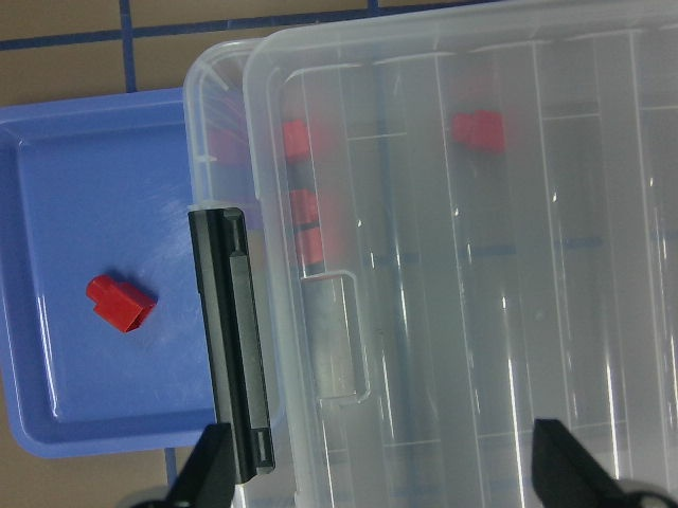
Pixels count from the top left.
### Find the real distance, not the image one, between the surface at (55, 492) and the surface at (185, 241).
0.287 m

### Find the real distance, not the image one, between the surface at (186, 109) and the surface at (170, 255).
0.207 m

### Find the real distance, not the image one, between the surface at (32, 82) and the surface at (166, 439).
0.367 m

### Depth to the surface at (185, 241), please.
0.478 m

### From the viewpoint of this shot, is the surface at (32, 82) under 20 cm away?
No

